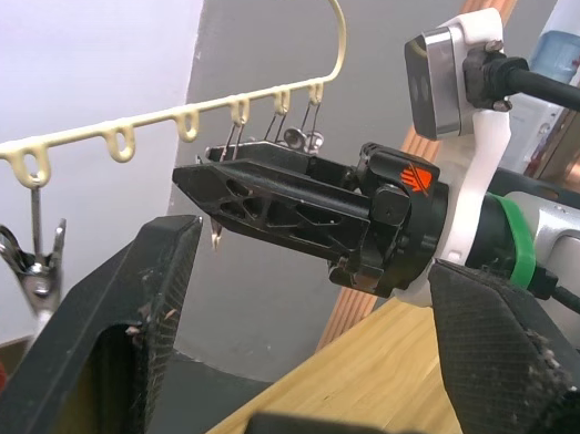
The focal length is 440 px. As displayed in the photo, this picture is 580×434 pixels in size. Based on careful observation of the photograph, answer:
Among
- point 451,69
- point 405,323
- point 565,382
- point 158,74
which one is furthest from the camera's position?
point 158,74

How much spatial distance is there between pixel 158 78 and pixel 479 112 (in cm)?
86.9

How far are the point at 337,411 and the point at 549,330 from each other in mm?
381

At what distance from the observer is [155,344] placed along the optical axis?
6.6 cm

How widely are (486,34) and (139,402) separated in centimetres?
14.9

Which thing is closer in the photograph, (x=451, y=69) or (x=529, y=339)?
(x=529, y=339)

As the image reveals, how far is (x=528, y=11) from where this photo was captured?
694 millimetres

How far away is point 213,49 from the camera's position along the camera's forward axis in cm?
90.7

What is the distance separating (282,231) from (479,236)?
0.073 meters

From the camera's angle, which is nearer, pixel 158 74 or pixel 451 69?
pixel 451 69

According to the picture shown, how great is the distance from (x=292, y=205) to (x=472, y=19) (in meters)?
0.087

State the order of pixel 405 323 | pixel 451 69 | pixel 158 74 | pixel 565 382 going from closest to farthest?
pixel 565 382 → pixel 451 69 → pixel 405 323 → pixel 158 74

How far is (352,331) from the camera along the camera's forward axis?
52.1 cm

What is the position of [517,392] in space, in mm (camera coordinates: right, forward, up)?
(36, 69, -28)

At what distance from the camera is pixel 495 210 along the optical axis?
0.169 m

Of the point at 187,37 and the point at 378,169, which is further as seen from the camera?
the point at 187,37

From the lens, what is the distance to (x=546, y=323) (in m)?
0.072

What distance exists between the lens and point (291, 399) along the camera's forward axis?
0.420 m

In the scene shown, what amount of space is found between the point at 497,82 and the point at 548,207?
0.071m

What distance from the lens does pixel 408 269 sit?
0.165 m

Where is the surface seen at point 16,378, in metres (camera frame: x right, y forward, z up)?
(-0.039, 0.061, -0.023)

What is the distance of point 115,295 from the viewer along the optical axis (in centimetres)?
6.7

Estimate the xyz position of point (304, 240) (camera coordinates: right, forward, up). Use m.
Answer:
(0.005, 0.158, -0.009)
